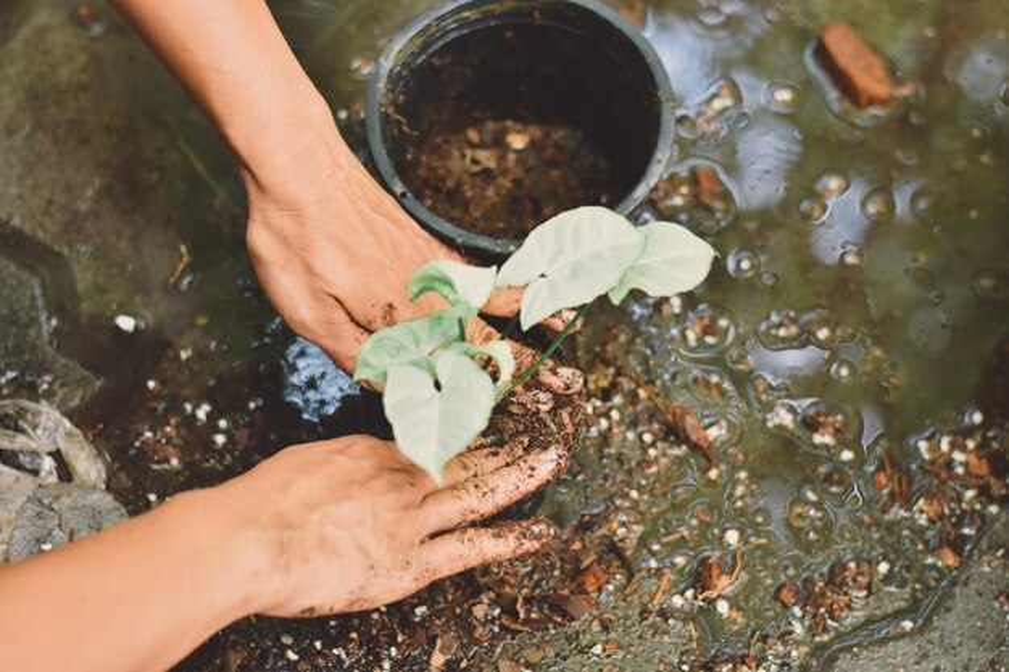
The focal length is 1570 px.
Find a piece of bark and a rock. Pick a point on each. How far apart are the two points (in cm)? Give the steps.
Piece of bark: pixel (856, 66), depth ≈ 88.8 cm
Rock: pixel (60, 518), depth ≈ 75.4 cm
Gap across the image ≈ 47.8 cm
Depth gap = 88.8 − 75.4 = 13.4 cm
Straight-line distance = √(gap across the image² + depth gap²) = √(47.8² + 13.4²) = 49.6 cm
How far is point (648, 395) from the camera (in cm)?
82.4
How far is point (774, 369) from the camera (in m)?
0.833
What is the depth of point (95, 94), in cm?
88.6
